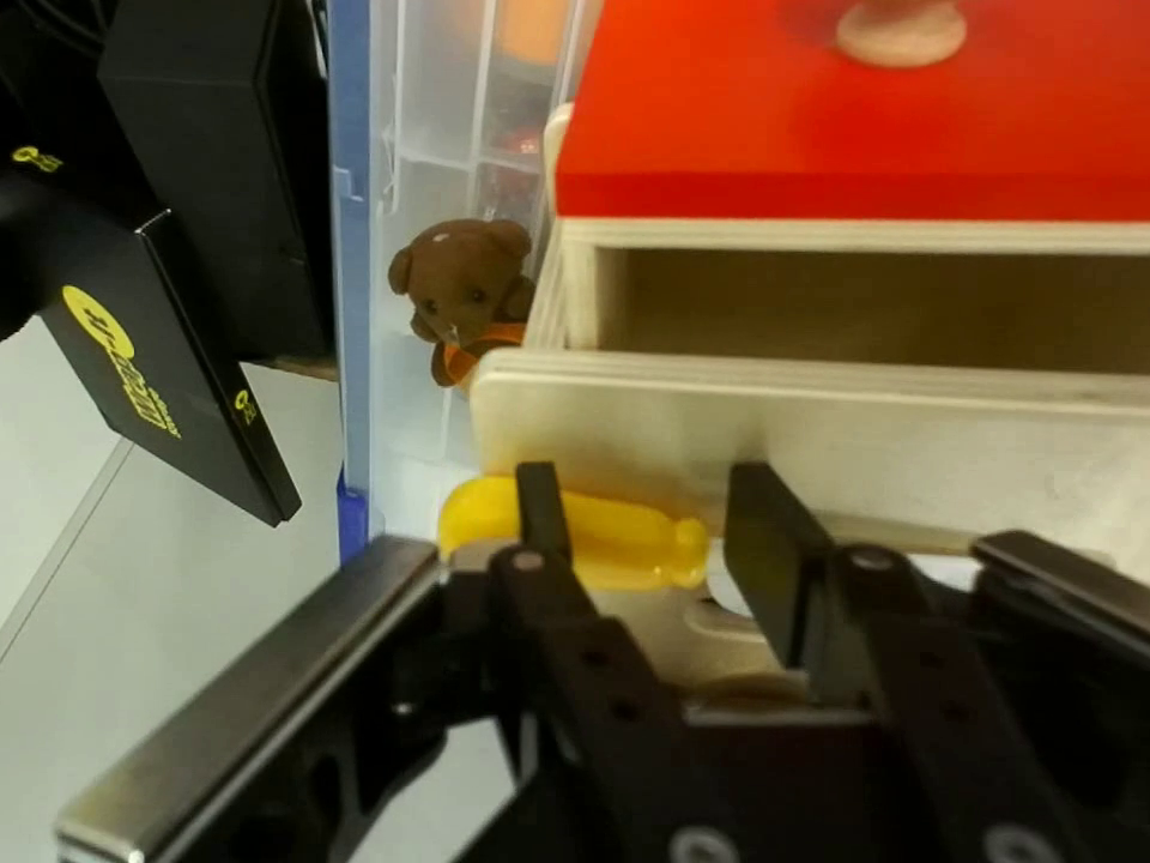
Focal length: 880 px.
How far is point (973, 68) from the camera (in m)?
0.147
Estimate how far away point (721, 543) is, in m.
0.166
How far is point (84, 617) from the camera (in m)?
1.118
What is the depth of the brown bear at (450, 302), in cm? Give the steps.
True size ≈ 3.7 cm
Opposite edges: (411, 321), (520, 270)
Size in the image = √((520 - 411)² + (321 - 270)²) = 120 px
Distance from the camera = focal length × true size / size in the image = 880 × 3.7 / 120 = 27.1 cm
